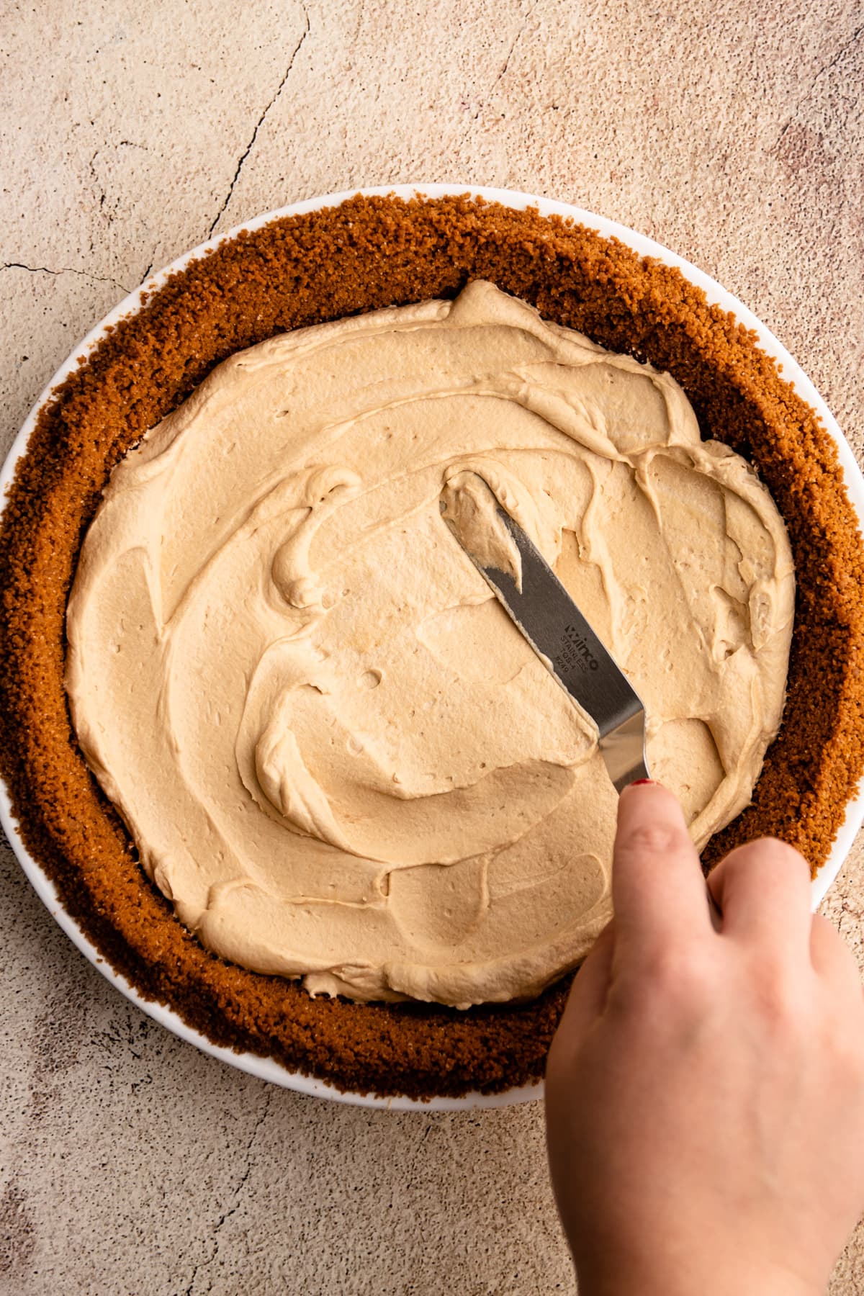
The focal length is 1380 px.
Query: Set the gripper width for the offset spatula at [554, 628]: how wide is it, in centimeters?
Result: 1.6 cm
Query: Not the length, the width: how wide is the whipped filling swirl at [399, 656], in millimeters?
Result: 199 mm
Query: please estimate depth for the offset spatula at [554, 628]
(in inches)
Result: 15.0 in
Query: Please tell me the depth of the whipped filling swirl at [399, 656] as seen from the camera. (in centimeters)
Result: 38.4 cm
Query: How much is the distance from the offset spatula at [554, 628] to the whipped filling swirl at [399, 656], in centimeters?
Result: 4.4 cm
